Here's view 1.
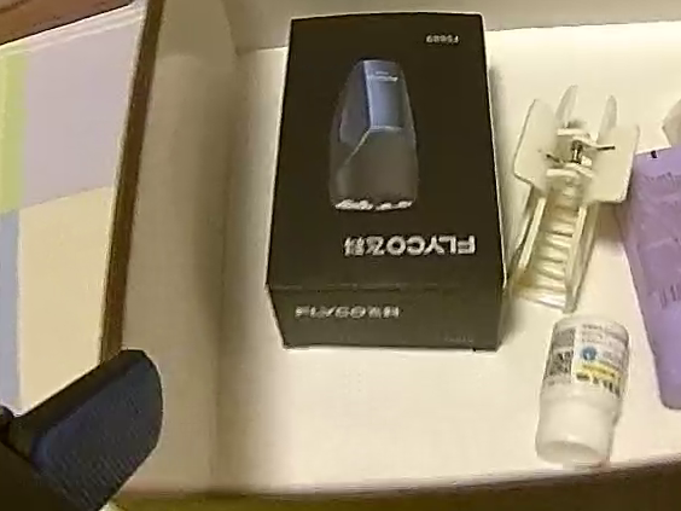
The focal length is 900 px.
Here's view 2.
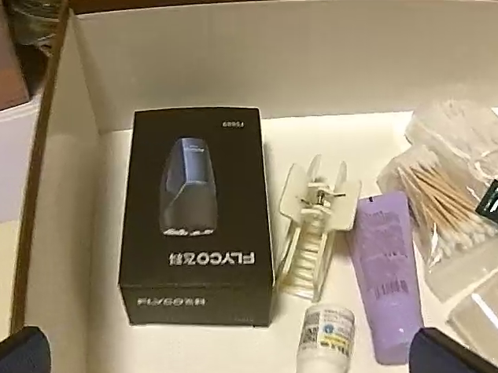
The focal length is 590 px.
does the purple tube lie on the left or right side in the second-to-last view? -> right
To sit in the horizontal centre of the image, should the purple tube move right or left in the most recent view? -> left
